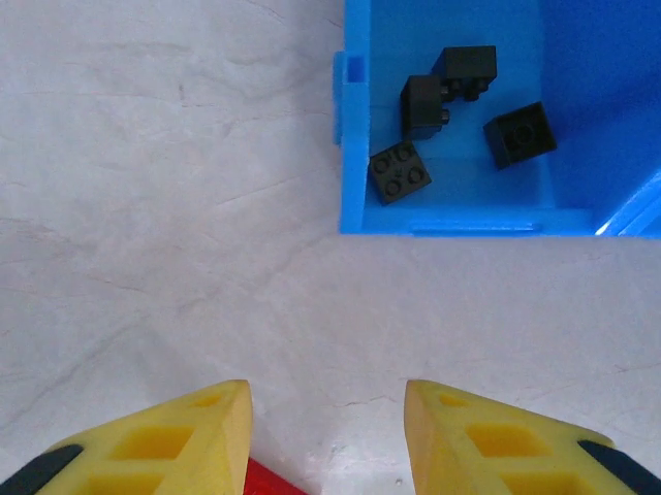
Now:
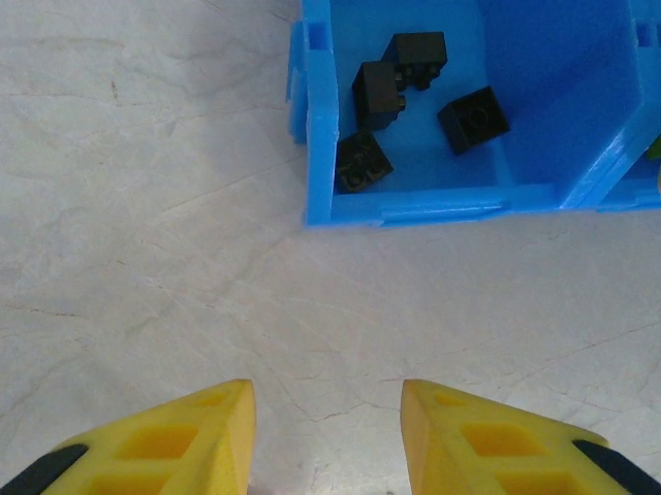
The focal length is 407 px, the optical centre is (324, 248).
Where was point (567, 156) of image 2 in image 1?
[606, 185]
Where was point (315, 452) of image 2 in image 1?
[334, 434]
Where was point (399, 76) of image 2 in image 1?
[445, 90]
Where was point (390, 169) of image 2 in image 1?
[429, 180]
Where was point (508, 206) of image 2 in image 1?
[541, 229]
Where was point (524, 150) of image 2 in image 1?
[568, 170]
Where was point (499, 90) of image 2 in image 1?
[551, 106]
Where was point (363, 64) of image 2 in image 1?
[410, 77]
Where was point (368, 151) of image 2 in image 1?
[408, 162]
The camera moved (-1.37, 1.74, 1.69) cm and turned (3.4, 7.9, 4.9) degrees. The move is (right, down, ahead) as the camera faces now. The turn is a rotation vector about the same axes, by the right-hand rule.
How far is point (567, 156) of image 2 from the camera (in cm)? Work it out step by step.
Same point in image 1: (606, 185)
Lens distortion: small
Corrected for the turn = (606, 185) rotated by (-3.4, -7.9, -4.9) degrees = (523, 194)
Parallax in x = 523 − 567 = -44 px
Pixels from centre = 523 − 324 = 199 px
Depth = (focal length × move right − pixels from centre × move ahead) / parallax = (407 × (-1.37) − 199 × 1.69) / (-44) = (-557.59 − 336.31) / (-44) = -893.9 / (-44) = 20.3 cm
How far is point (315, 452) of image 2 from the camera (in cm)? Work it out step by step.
Same point in image 1: (334, 434)
Lens distortion: small
Corrected for the turn = (334, 434) rotated by (-3.4, -7.9, -4.9) degrees = (295, 466)
Parallax in x = 295 − 315 = -20 px
Pixels from centre = 295 − 324 = -29 px
Depth = (focal length × move right − pixels from centre × move ahead) / parallax = (407 × (-1.37) − (-29) × 1.69) / (-20) = (-557.59 − (-49.01)) / (-20) = -508.58 / (-20) = 25.4 cm
